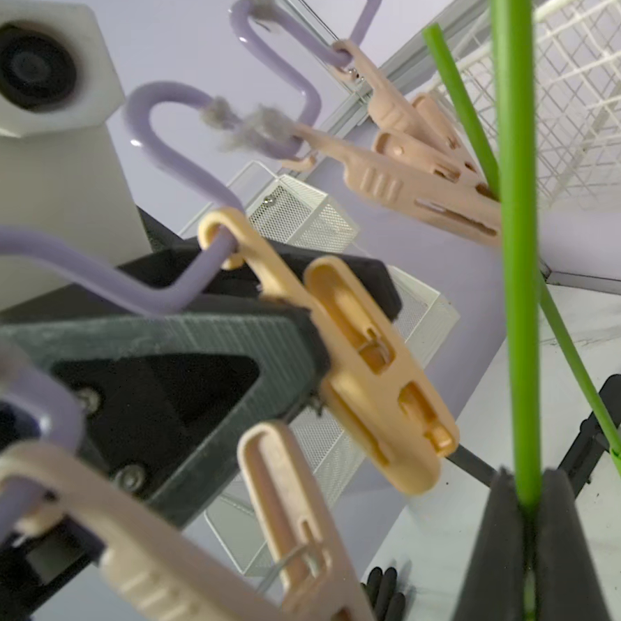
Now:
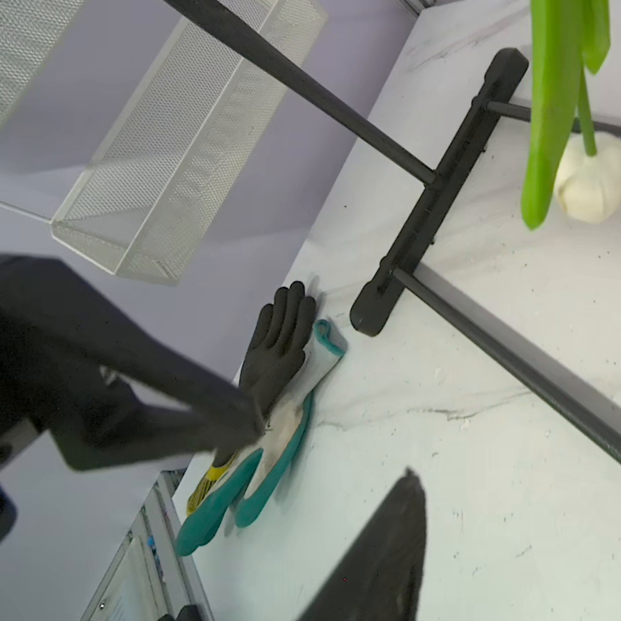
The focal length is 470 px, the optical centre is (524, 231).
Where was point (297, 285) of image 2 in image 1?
[390, 573]
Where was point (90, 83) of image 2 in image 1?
hidden
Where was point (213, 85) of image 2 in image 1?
hidden
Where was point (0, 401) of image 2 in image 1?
moved
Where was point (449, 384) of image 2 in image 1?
out of view
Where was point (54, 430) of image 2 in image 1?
moved
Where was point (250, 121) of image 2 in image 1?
hidden
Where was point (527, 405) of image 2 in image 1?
out of view
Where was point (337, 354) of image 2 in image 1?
out of view
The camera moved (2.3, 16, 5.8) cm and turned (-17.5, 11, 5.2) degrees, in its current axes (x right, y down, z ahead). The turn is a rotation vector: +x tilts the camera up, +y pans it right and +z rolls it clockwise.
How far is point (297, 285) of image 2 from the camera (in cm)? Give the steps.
Match in image 1: (390, 573)
Lens distortion: small, but non-square pixels can throw off triangulation
Depth by eye ≈ 56.6 cm
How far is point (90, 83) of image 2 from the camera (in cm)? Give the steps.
Match in image 1: hidden, so can't triangulate
Depth by eye ≈ 50.0 cm
